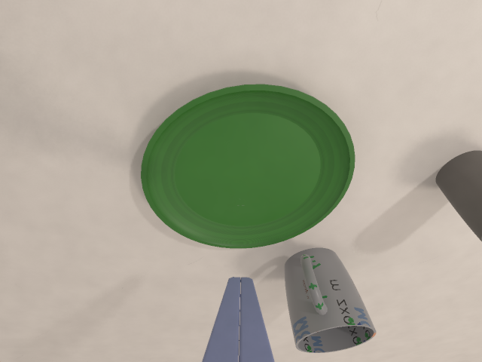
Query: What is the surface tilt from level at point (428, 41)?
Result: approx. 0°
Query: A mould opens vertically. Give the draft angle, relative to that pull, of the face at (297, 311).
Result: approx. 1°
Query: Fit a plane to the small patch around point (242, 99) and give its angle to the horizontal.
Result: approx. 26°
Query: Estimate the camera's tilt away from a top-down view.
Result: approx. 41°
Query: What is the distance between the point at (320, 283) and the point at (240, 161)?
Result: approx. 15.4 cm
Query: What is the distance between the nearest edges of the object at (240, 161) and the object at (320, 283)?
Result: approx. 2.3 cm
